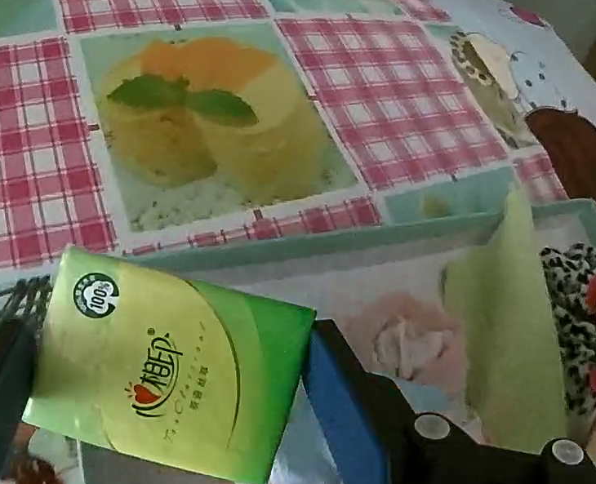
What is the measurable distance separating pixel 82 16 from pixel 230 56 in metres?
0.083

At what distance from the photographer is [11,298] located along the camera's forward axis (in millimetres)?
159

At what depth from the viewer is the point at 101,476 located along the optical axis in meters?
0.138

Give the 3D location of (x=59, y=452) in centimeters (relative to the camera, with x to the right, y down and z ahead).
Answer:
(-7.5, 7.3, 14.4)

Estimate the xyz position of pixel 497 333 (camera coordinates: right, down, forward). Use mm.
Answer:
(88, 39, 202)

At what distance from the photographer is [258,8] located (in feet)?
0.906

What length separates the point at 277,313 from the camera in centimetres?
11.5

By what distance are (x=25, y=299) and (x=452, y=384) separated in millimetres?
160

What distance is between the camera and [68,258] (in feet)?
0.349

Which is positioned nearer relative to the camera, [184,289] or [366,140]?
[184,289]

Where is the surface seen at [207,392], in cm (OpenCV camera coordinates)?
(-1.9, 3.4, 10.8)

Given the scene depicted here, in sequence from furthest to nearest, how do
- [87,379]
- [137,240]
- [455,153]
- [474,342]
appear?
1. [455,153]
2. [474,342]
3. [137,240]
4. [87,379]

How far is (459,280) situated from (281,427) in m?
0.142

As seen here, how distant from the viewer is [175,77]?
0.759 feet

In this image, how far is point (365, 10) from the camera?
1.043ft

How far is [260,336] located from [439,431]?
0.047 meters

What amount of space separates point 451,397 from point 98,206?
0.155 m

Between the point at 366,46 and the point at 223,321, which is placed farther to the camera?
the point at 366,46

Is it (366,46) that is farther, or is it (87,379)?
(366,46)

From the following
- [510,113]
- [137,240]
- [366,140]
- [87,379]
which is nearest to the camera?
[87,379]

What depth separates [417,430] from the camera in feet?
0.274

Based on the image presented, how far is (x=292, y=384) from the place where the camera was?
11.3 centimetres
